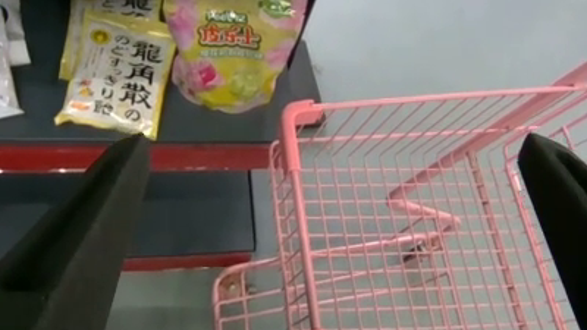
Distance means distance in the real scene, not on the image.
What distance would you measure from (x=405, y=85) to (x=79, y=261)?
1507 millimetres

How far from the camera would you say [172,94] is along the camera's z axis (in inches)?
27.56

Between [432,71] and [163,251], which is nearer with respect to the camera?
[163,251]

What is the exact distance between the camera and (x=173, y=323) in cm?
102.3

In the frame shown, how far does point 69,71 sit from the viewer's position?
2.190 ft

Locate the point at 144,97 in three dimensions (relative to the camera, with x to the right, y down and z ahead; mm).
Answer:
(-204, -92, 668)

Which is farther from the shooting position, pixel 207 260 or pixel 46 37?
pixel 207 260

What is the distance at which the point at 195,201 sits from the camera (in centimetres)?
103.7

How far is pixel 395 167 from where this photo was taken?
4.350 ft

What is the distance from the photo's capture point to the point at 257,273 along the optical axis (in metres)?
1.056

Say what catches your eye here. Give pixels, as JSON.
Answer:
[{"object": "pink cart", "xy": [458, 100]}]

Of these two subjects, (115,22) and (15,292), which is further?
(115,22)

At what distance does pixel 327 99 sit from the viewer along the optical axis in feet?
4.677

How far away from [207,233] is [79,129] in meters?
0.434

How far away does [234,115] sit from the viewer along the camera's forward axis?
28.06 inches

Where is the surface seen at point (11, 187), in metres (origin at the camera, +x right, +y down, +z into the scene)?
(-0.563, 0.045, 0.968)

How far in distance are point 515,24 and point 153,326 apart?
155.0 centimetres

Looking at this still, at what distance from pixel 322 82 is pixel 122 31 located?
81.8 cm
